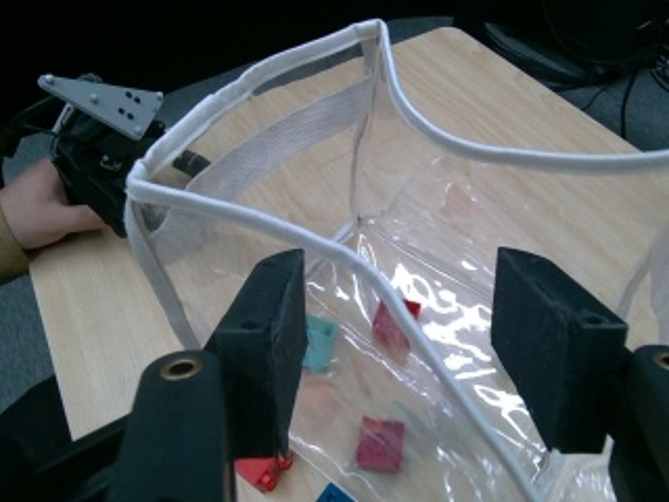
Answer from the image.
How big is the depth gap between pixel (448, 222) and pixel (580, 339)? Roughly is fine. 365 millimetres.
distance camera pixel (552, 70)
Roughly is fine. 1592 millimetres.
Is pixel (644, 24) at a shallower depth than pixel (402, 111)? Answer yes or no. No.
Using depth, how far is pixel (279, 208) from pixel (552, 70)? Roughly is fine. 1544 millimetres.
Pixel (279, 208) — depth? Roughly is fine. 458 millimetres.
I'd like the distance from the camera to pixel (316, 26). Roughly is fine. 1503 millimetres.
